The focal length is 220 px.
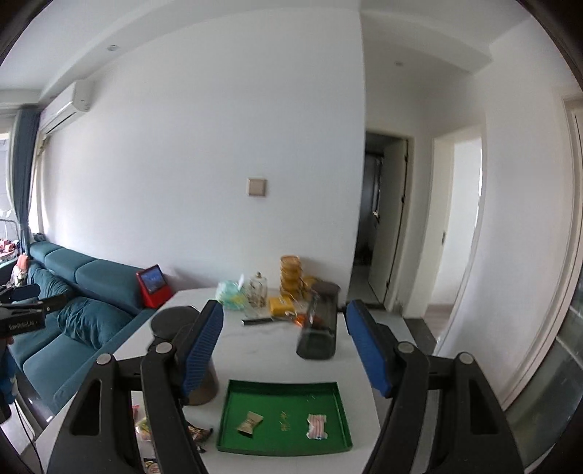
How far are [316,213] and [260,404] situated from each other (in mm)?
802

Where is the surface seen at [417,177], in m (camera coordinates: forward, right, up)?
(1.983, 1.373, 0.699)

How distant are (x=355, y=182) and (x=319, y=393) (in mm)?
847

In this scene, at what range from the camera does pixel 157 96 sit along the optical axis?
928mm

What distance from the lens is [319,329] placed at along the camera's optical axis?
0.664 meters

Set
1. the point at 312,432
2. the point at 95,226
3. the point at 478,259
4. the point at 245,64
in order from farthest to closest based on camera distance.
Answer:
the point at 95,226, the point at 478,259, the point at 245,64, the point at 312,432

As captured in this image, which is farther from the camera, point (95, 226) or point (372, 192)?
point (372, 192)

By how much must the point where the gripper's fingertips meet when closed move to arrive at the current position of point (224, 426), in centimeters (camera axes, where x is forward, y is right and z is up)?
(26.9, -14.9, -40.4)

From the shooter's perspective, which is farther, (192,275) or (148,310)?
(192,275)

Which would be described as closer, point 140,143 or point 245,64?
point 245,64

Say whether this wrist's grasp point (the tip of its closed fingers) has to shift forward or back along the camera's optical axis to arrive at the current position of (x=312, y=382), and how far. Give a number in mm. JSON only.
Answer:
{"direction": "forward", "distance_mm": 409}

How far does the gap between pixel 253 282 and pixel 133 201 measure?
93.2 cm

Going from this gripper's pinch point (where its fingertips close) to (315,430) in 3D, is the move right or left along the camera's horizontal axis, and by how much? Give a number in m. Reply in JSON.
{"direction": "right", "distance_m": 0.069}

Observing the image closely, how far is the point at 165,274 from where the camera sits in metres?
1.236

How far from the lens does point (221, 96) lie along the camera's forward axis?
35.69 inches

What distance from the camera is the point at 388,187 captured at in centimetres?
263.4

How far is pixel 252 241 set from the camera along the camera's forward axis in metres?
1.093

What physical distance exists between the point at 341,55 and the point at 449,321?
6.200 ft

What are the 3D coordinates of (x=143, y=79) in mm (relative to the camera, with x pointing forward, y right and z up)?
(896, -878, 1023)

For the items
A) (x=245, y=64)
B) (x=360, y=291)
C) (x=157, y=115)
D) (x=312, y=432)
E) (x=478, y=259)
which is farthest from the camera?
(x=360, y=291)

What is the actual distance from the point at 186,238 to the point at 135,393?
2.834 ft

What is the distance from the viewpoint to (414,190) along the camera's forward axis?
6.623 feet

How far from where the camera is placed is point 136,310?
1.018 meters

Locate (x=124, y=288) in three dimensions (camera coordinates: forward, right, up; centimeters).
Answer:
(102.5, -91.6, -24.7)

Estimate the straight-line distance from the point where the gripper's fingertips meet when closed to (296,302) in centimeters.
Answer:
89.5

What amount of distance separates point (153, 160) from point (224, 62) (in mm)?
661

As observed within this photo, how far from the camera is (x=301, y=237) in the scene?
3.462ft
